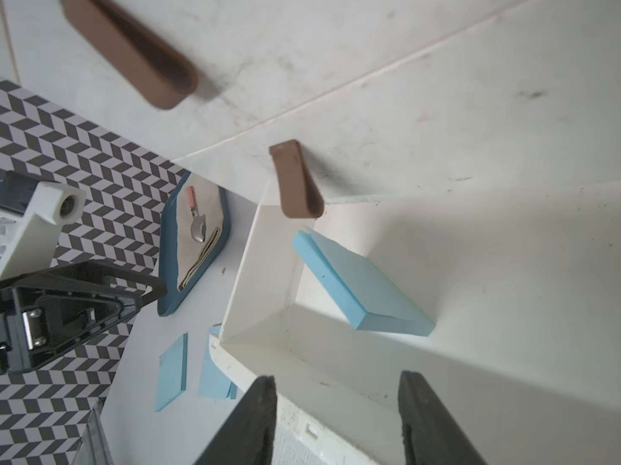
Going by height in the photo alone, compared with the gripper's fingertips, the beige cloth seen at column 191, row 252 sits higher.
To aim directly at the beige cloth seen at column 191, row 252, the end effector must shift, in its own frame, down.
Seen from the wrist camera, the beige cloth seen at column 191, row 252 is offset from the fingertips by 213 mm to the left.
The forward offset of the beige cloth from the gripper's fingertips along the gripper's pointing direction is 336 mm.
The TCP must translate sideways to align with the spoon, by 205 mm to the left.
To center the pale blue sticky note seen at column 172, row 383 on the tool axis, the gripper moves 209 mm to the left and 281 mm down.
